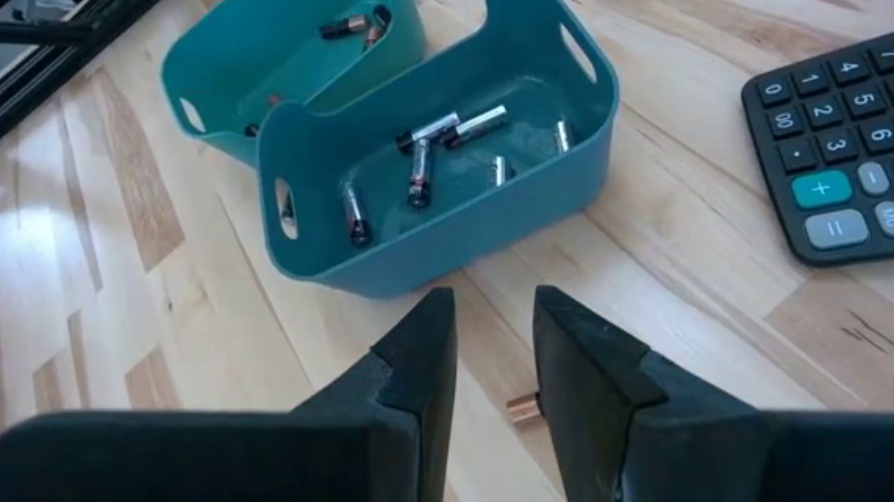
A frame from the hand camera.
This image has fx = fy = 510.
is the loose battery on the left or right of the robot's hand in this shot?
=> right
Which sideways direction is toward the black calculator for the gripper, left or right?
=> right
If someone slid the loose battery over to the black calculator, would it travel up or down in the frame?
=> up
